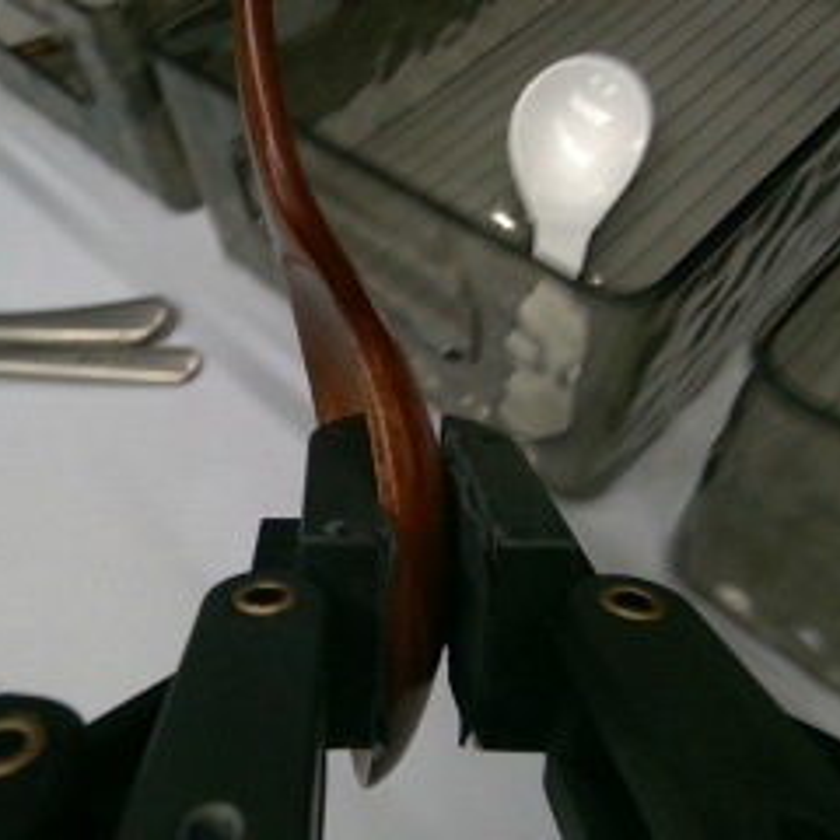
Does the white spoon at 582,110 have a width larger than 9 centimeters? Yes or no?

No.

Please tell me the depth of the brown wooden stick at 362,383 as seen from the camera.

9 centimeters.

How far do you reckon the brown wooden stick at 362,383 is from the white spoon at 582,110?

19 centimeters.

